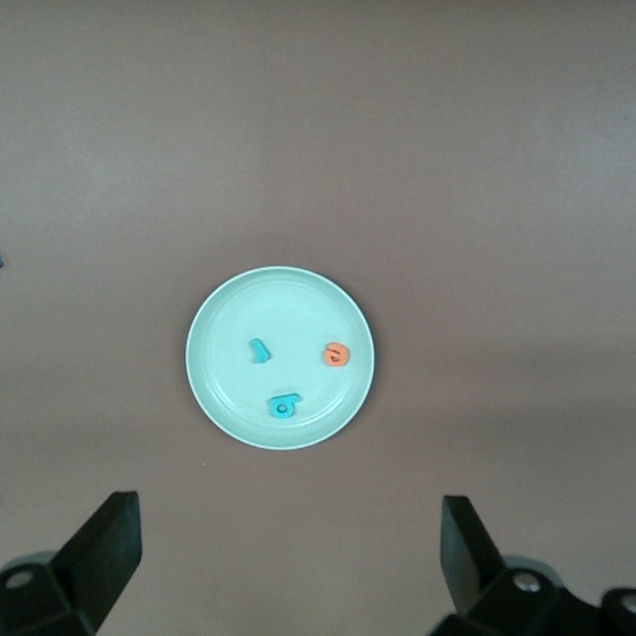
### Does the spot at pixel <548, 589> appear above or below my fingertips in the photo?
below

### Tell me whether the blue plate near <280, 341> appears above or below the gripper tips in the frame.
above

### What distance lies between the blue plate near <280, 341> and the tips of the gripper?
~39.9 cm

